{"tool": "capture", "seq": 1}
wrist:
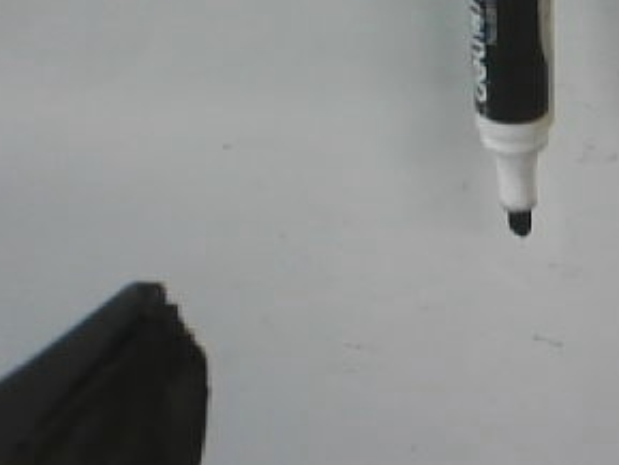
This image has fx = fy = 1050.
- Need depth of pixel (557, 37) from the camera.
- 8.2 inches
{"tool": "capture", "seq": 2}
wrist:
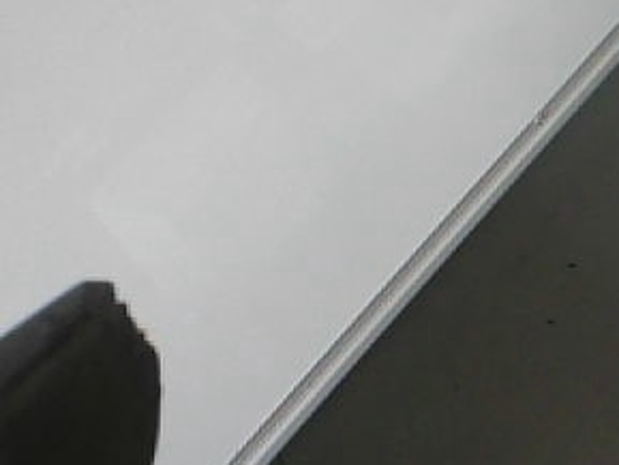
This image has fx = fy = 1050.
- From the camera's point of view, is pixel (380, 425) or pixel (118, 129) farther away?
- pixel (380, 425)
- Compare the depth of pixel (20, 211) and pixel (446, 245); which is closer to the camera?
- pixel (20, 211)
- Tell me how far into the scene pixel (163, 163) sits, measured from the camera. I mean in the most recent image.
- 16.1 inches
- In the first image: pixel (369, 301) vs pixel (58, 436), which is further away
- pixel (369, 301)
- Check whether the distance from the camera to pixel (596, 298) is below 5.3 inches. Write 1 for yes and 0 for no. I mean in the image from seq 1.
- 0
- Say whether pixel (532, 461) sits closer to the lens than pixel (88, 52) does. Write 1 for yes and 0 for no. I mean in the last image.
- 0
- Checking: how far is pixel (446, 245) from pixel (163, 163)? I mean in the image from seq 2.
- 6.0 inches
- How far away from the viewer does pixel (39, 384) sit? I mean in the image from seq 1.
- 3.9 inches
